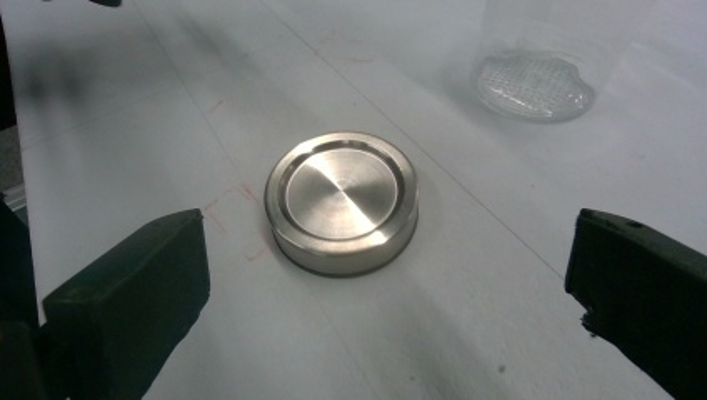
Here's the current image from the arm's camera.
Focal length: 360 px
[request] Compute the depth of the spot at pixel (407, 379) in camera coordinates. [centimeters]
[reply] 14 centimeters
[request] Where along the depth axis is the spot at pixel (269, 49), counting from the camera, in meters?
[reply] 0.27 meters
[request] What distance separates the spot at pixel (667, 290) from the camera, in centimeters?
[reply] 6 centimeters
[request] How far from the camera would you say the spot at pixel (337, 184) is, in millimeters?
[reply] 171 millimeters
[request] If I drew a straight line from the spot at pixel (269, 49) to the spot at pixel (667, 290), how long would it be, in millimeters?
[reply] 271 millimeters
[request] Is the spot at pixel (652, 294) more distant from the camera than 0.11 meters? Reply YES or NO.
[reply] NO
